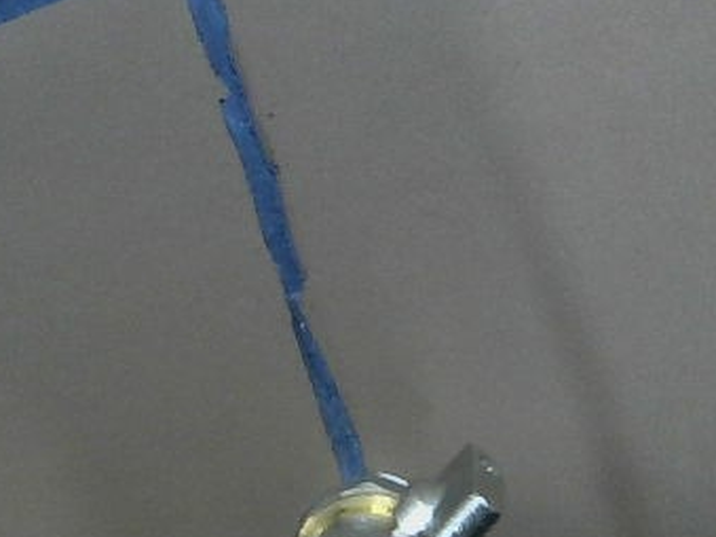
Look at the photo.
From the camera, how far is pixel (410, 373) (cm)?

Approximately 26.5 cm

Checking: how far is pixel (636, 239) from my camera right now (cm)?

Approximately 25.9 cm

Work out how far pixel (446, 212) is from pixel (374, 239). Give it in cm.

Approximately 2.0 cm

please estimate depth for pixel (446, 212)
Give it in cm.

Approximately 26.3 cm

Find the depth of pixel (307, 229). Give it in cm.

Approximately 26.7 cm

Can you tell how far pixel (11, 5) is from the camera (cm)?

Approximately 27.2 cm

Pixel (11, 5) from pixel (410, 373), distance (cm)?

Approximately 15.3 cm

